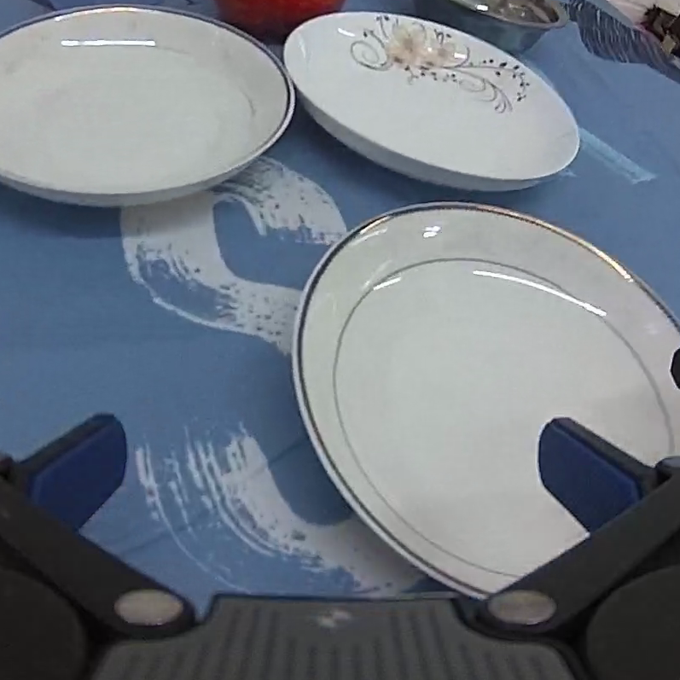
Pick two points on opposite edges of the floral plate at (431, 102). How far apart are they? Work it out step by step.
Real span ≈ 17.8 cm
Edge pixels: (284, 54), (577, 151)
Span in the image = √((577 − 284)² + (151 − 54)²) = 309 px
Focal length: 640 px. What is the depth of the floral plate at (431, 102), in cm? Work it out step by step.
Depth = focal length × real span ÷ span in the image = 640 × 17.8 ÷ 309 = 36.9 cm
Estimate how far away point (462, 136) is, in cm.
38.1
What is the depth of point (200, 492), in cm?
19.6
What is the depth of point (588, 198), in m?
0.375
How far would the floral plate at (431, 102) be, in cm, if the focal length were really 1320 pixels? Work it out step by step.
Depth = focal length × real span ÷ span in the image = 1320 × 17.8 ÷ 309 = 76.0 cm
